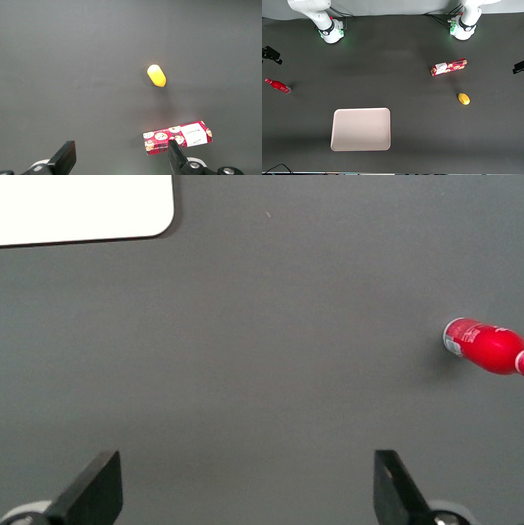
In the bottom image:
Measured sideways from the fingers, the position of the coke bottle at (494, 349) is 244 millimetres right.
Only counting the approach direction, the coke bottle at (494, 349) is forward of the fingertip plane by 292 millimetres.
